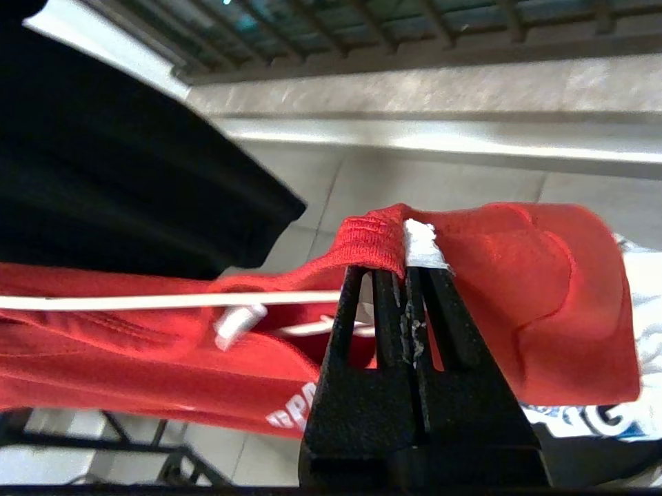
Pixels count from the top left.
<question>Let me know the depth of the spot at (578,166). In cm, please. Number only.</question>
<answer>85.2</answer>
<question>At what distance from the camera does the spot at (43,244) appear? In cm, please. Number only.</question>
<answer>50.1</answer>
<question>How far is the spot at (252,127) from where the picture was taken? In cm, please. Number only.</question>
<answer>144.0</answer>
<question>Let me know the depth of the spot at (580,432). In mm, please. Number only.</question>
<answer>511</answer>
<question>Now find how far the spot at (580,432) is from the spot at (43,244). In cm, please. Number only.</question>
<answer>65.5</answer>
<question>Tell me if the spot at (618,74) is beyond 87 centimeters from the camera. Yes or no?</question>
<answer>No</answer>
